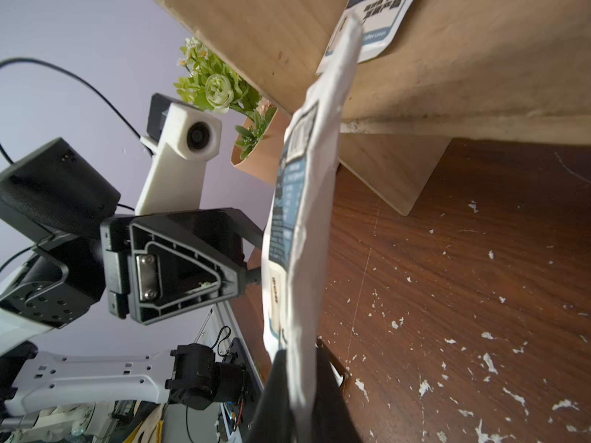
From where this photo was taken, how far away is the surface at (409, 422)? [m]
roughly 0.271m
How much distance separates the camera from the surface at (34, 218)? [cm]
roughly 18.8cm
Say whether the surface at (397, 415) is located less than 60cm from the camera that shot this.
yes
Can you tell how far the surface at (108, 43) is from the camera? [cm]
roughly 50.3cm
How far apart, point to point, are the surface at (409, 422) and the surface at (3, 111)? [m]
roughly 0.813m
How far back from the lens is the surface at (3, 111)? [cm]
roughly 45.8cm
